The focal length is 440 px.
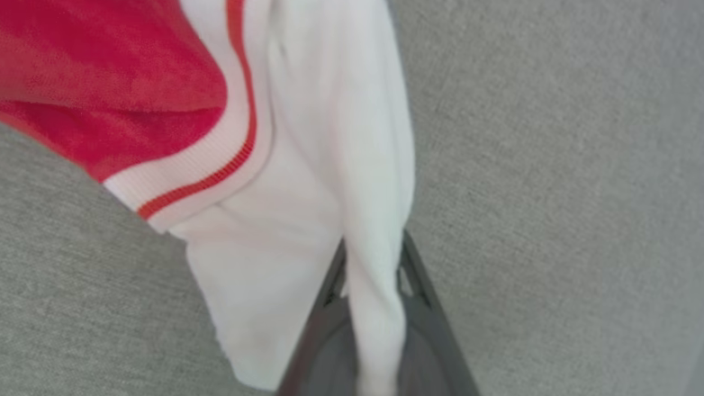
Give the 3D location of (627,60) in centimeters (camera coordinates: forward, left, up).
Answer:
(20.5, -13.2, 6.6)

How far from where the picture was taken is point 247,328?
14.4cm

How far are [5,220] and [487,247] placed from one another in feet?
0.541

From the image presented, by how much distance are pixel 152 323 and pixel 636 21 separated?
9.70 inches

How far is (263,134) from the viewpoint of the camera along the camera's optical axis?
0.122m

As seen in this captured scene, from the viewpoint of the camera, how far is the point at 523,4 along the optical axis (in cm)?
18.1

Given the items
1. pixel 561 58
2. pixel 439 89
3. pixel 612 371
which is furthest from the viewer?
pixel 612 371

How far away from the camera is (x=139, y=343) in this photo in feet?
0.458

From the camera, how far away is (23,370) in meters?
0.130

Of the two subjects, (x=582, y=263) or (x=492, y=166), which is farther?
(x=582, y=263)

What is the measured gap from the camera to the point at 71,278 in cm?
13.1

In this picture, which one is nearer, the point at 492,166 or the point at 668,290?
the point at 492,166

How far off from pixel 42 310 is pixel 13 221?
0.027 meters

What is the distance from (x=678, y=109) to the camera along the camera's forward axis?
222mm

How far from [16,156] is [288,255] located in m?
0.080

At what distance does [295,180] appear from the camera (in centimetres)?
12.4

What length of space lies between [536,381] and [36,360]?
0.644ft

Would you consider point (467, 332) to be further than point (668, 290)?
No

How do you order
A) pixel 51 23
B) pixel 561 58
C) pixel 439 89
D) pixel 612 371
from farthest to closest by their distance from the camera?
1. pixel 612 371
2. pixel 561 58
3. pixel 439 89
4. pixel 51 23

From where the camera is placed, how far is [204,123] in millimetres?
126

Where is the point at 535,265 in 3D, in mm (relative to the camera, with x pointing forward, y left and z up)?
(191, -82, -30)

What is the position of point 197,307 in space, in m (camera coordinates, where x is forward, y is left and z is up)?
(0.144, 0.050, -0.036)

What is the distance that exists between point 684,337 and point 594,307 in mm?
93
